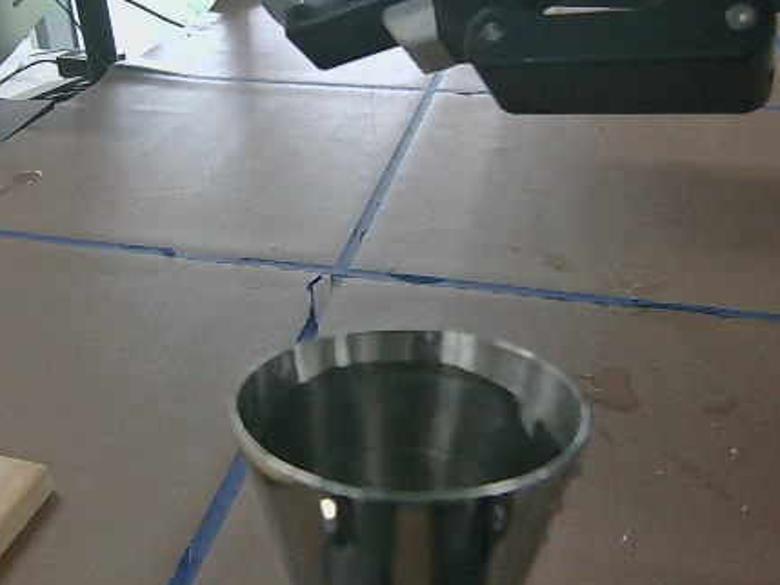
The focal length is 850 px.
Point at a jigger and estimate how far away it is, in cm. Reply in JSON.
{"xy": [399, 496], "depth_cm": 14.1}
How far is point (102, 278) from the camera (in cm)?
61.3
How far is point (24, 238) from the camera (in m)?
0.671
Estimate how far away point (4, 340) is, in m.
0.548
